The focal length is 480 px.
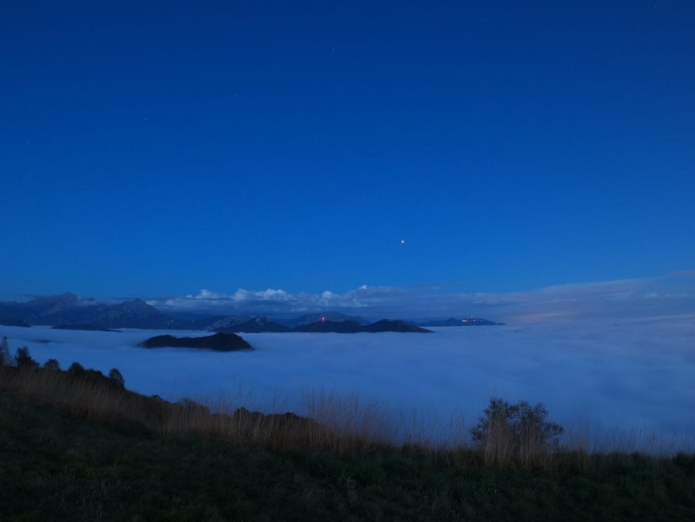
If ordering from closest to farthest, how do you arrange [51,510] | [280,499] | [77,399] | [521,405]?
[51,510]
[280,499]
[77,399]
[521,405]

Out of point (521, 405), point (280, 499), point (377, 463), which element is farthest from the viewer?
point (521, 405)

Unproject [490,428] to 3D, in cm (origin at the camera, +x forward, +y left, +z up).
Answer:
(964, -277, -330)

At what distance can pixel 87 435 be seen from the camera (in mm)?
7363

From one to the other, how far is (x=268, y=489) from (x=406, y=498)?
5.79 ft

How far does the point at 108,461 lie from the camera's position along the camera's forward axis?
5859mm

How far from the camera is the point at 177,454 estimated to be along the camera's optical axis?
22.3 ft

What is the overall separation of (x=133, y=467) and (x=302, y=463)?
257 centimetres

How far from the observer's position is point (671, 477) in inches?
323

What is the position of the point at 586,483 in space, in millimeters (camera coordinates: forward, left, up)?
(7591, -3609, -3404)

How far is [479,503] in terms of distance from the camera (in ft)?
20.9

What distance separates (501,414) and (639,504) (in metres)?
2.73

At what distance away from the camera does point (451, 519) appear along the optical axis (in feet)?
18.6

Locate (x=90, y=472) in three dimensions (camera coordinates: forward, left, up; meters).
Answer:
(5.16, 2.88, -2.38)

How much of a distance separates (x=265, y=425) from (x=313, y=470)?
2217 mm

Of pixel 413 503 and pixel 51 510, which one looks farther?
pixel 413 503

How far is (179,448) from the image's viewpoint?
7171 millimetres

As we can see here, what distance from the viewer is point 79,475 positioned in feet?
16.7

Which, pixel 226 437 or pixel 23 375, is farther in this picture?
pixel 23 375

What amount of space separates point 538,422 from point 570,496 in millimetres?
7311

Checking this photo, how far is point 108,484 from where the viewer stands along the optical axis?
494 cm

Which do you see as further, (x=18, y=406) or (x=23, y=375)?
(x=23, y=375)

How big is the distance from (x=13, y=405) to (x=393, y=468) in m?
6.37
